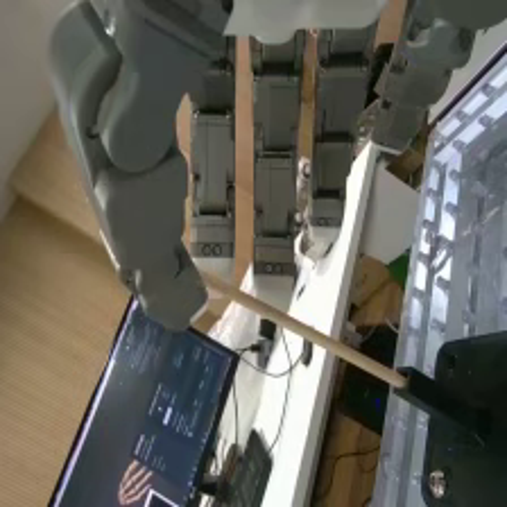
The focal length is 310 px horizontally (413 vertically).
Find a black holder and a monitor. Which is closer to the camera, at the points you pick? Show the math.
Black holder: pixel (465, 404), depth ≈ 15.2 cm
Monitor: pixel (145, 433), depth ≈ 78.6 cm
Comparison: 15.2 < 78.6
Answer: black holder
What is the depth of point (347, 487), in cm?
143.8
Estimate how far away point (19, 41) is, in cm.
207.8
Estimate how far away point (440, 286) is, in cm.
23.1
